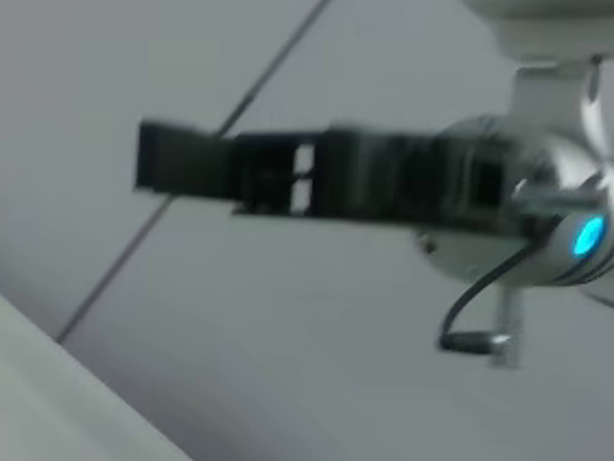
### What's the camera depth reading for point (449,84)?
83.6 cm

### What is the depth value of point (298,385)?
85.7 cm

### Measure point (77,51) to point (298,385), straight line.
26.2 cm

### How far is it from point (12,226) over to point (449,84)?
29.9 cm

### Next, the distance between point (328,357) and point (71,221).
19.2 cm

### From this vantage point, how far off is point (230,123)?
85.7 cm

